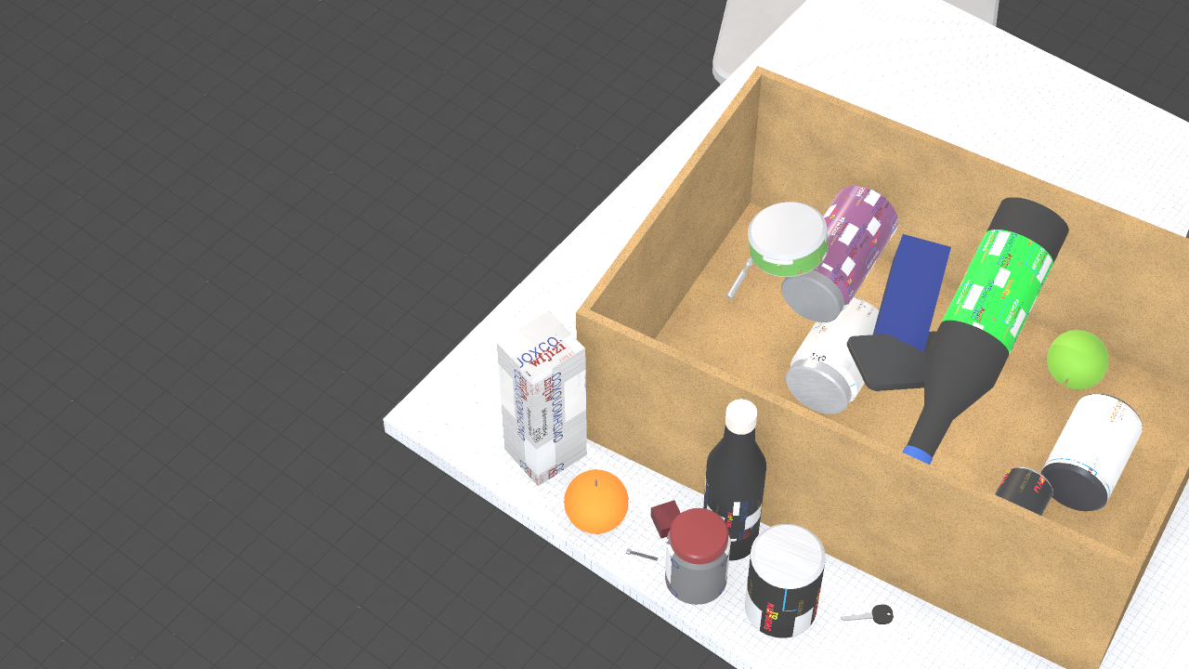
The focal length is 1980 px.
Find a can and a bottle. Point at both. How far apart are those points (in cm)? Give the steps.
Can: at (788, 239), depth ~ 211.6 cm
Bottle: at (738, 478), depth ~ 196.4 cm
Offset in the image plane ~ 25.2 cm
Depth offset = 211.6 - 196.4 = 15.2 cm
Straight-line distance = sqrt(offset in the image plane**2 + depth offset**2) = sqrt(25.2**2 + 15.2**2) = 29.4 cm
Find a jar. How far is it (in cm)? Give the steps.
Pixel: (846, 255)
Edges: (801, 315), (878, 193)
Apparent span = sqrt((878 - 801)**2 + (315 - 193)**2) = 144 px
True span ~ 16.2 cm
Depth = focal length * true span / apparent span = 1980 * 16.2 / 144 = 222.8 cm
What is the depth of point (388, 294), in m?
3.49
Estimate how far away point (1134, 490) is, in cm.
212.9
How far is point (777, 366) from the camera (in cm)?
223.0
